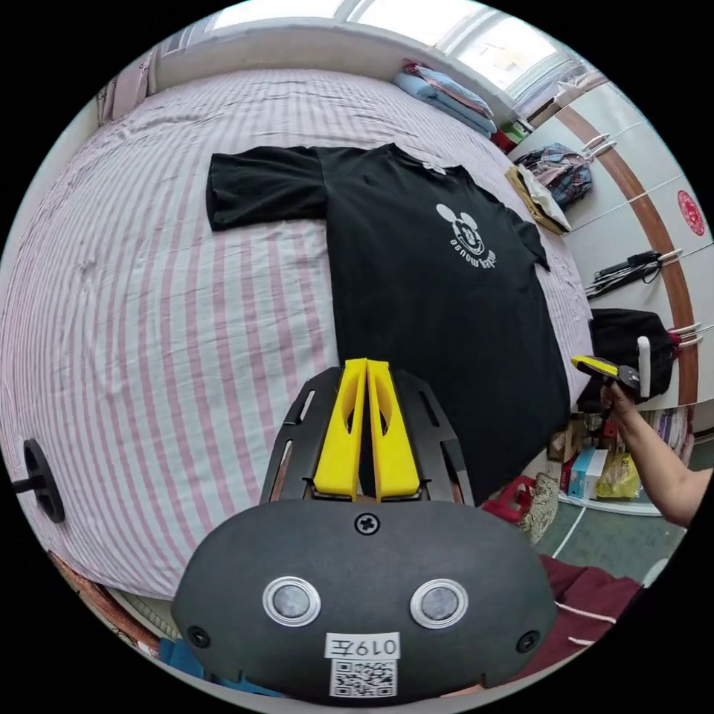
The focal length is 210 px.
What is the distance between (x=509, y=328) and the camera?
0.418 metres

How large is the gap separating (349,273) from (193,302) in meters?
0.233

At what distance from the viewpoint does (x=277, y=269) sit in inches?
11.01

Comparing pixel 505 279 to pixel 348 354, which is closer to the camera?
pixel 348 354

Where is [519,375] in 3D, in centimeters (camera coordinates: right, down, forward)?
(37.2, 3.1, 40.8)

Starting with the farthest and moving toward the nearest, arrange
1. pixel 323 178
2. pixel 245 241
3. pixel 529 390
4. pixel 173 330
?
pixel 529 390, pixel 323 178, pixel 245 241, pixel 173 330

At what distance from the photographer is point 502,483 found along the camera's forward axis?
1.147 ft

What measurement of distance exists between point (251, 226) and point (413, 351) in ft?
1.115

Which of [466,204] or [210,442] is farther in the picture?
[466,204]

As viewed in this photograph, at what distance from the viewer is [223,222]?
251 millimetres

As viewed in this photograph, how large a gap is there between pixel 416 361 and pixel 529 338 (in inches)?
14.97

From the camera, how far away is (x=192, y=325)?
0.227 m

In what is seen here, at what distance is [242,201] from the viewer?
0.271m

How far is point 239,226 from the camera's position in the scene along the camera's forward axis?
270mm

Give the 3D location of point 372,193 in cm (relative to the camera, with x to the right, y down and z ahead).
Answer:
(2.6, -35.6, 35.8)

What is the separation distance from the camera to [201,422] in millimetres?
223

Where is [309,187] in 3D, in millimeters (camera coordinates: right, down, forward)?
(-95, -327, 306)

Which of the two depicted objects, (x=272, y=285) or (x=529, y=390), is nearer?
(x=272, y=285)

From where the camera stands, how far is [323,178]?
32.7 cm

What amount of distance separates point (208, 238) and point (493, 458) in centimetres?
65.3

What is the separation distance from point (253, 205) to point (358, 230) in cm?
19.0

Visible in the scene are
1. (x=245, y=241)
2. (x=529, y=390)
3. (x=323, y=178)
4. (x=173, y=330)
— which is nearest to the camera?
(x=173, y=330)

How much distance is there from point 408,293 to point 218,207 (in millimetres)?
370
